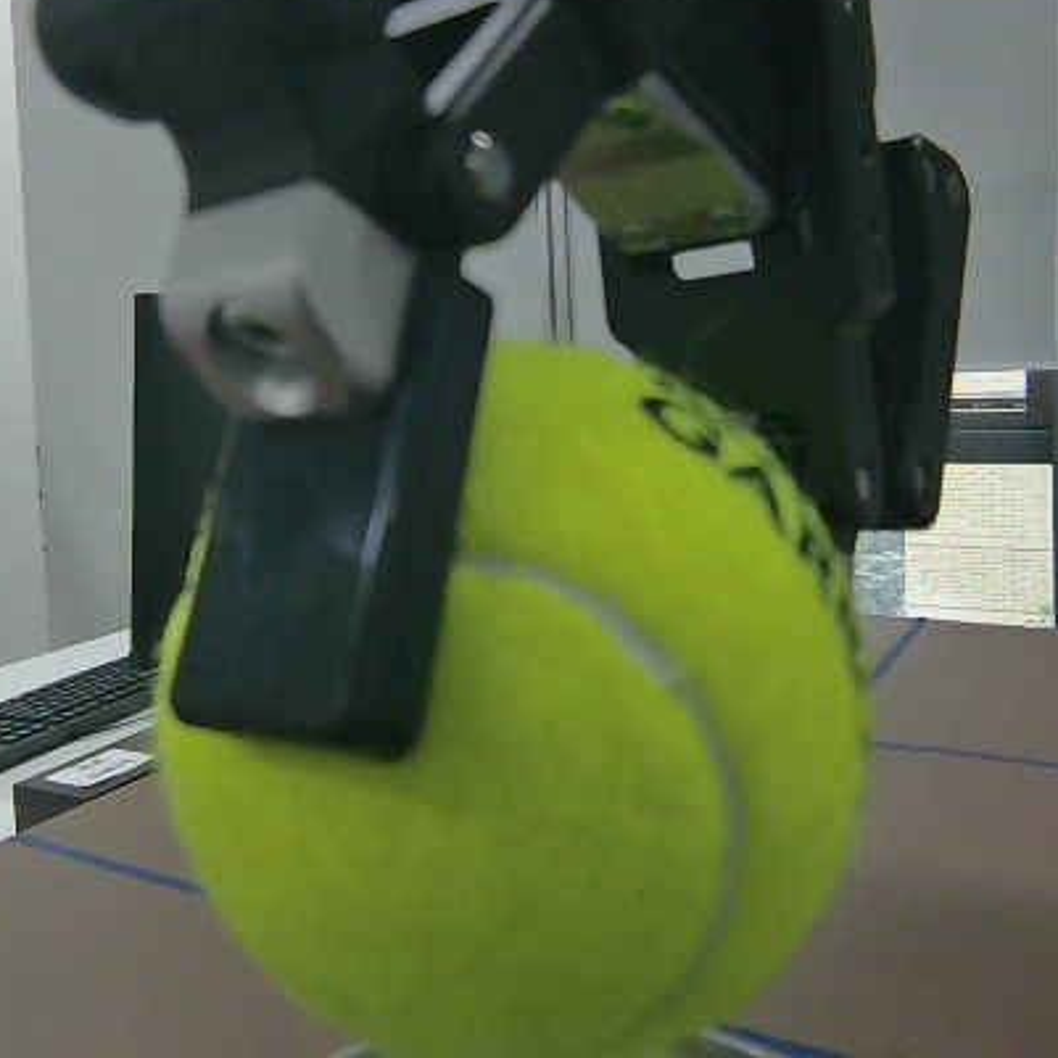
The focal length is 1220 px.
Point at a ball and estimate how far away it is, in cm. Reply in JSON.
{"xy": [605, 845], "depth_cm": 9.2}
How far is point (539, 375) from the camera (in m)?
0.11
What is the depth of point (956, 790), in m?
0.77
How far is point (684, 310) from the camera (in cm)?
16.9
